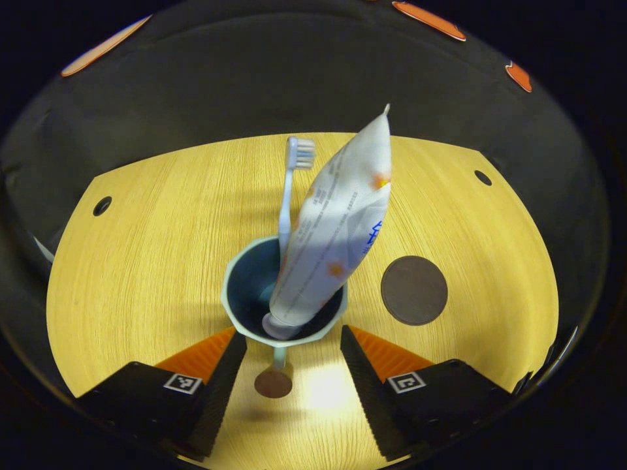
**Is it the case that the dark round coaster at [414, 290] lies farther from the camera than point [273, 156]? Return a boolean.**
false

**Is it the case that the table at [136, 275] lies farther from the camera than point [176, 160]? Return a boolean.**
false

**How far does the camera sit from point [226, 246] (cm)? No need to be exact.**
Roughly 28 cm.

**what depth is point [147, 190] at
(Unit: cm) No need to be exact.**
Around 33 cm.

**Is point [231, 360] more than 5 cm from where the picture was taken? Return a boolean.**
true

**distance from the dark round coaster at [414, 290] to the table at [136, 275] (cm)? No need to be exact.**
Looks like 41 cm.

